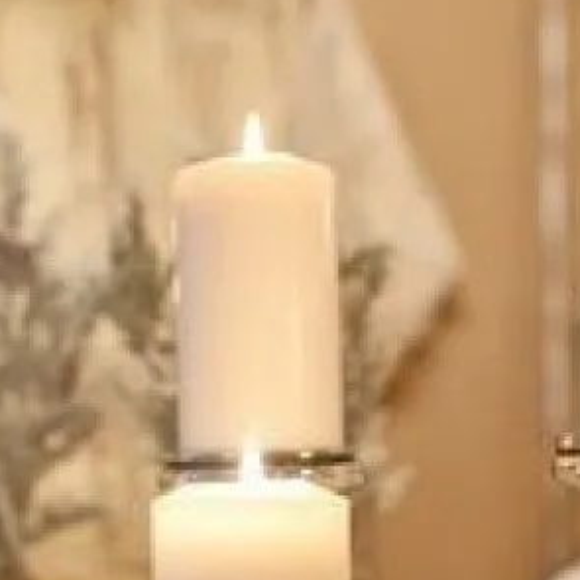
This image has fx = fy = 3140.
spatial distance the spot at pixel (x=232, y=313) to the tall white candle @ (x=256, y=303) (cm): 1
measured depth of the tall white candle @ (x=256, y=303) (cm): 125
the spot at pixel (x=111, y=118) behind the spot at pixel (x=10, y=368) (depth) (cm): 77
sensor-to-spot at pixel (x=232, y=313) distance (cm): 125
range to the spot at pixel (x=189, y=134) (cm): 309
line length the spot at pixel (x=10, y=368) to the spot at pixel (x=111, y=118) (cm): 83
